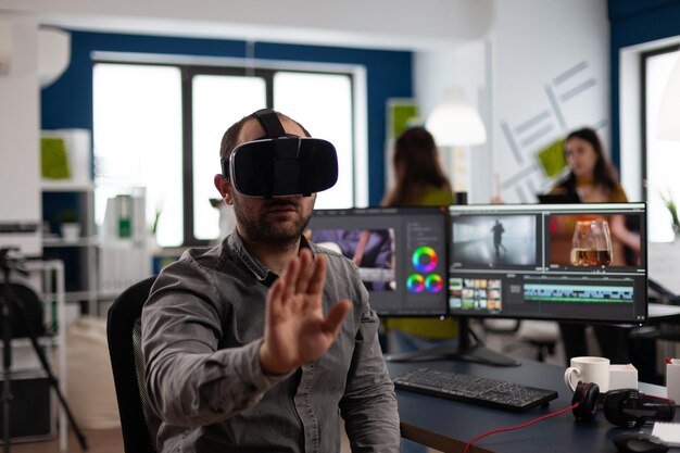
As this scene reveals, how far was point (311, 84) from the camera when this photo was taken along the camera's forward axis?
7109 millimetres

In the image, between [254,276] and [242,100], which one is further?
[242,100]

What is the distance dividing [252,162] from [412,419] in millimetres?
745

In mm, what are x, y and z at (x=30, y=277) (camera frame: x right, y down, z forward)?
(-1644, 272, 4387)

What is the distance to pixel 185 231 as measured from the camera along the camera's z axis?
6.68m

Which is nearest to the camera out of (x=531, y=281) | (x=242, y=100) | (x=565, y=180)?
(x=531, y=281)

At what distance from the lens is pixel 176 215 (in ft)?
21.8

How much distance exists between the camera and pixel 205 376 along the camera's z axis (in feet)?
3.64

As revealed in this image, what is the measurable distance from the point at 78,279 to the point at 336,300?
4868mm

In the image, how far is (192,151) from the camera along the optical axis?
6.71 meters

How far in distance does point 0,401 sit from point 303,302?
136 inches

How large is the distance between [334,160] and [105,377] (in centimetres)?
340

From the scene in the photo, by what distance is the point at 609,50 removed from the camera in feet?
20.2

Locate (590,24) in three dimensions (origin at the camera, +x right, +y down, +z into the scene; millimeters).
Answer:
(1849, -1492, 6090)

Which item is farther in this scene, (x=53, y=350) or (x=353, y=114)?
(x=353, y=114)

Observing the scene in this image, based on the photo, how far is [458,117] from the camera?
473 cm

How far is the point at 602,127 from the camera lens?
241 inches

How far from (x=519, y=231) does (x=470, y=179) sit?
13.0 ft

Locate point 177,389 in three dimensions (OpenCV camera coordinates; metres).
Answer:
(-0.23, 0.23, 1.15)

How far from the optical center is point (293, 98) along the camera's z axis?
7047 millimetres

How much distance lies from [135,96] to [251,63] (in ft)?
3.21

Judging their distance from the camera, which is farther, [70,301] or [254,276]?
[70,301]

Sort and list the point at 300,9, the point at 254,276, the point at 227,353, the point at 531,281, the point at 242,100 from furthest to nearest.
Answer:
the point at 242,100 → the point at 300,9 → the point at 531,281 → the point at 254,276 → the point at 227,353
